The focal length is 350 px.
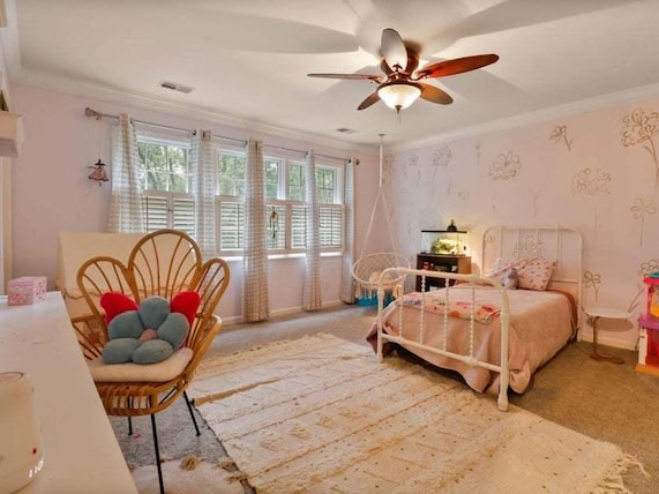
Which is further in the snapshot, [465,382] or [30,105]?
[30,105]

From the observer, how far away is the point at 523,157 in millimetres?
3977

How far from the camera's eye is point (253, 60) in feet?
9.07

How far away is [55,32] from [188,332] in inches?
91.6

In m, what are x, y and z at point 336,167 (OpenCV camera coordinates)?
(0.11, -1.17, 5.23)

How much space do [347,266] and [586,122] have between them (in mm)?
3306

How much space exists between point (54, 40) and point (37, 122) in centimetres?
91

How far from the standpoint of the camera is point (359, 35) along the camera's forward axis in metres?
2.37

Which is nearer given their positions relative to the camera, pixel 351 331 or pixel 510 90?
pixel 510 90

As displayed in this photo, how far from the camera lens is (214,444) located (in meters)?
1.83

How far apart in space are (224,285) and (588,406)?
234 cm

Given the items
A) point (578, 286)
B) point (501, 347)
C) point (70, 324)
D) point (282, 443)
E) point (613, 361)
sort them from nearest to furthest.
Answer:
point (70, 324) < point (282, 443) < point (501, 347) < point (613, 361) < point (578, 286)

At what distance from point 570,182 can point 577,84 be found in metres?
0.99

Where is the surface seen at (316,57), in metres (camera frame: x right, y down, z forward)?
(-0.09, -1.44, 2.69)

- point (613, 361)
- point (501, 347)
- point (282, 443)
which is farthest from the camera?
point (613, 361)

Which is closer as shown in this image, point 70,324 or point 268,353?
point 70,324

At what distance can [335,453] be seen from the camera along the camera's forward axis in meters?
1.74

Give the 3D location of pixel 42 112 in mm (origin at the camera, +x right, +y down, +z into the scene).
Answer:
(-2496, -1168, 3102)

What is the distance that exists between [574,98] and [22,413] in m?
4.40

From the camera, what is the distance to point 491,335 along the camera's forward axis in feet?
7.65

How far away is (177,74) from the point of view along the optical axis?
3.03 metres

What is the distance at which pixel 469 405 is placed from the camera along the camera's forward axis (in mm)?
2208

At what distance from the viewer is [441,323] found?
8.62ft
